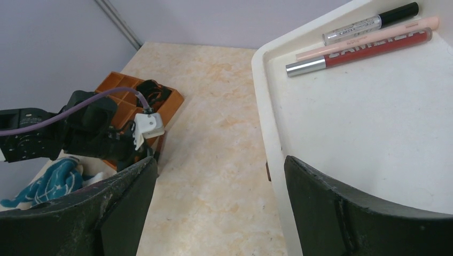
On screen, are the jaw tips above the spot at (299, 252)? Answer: Yes.
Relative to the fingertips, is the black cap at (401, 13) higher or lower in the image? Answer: In the image, the black cap at (401, 13) appears higher than the fingertips.
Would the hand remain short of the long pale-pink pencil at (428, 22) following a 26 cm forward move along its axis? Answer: no
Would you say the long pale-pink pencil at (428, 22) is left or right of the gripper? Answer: Pretty sure it's right.
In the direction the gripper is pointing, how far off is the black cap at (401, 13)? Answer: Close to 16.1 cm.
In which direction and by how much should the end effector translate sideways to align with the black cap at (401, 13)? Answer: 18.4 cm to the right, more or less.
